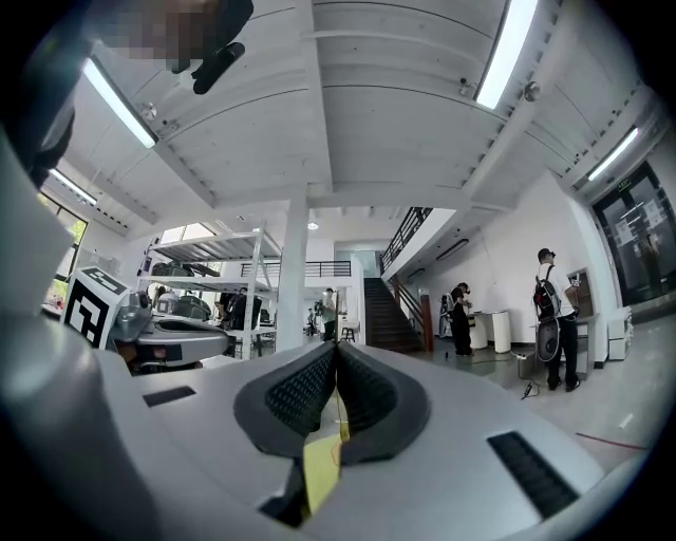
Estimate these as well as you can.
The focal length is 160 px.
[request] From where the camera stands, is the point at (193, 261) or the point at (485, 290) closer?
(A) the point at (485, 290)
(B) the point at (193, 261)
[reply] (B)
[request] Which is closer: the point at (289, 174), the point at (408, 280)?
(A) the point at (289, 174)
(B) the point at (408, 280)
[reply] (A)
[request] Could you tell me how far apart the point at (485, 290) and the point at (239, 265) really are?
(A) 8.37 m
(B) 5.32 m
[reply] (A)
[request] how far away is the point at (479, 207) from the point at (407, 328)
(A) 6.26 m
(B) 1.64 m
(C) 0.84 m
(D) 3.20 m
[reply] (D)
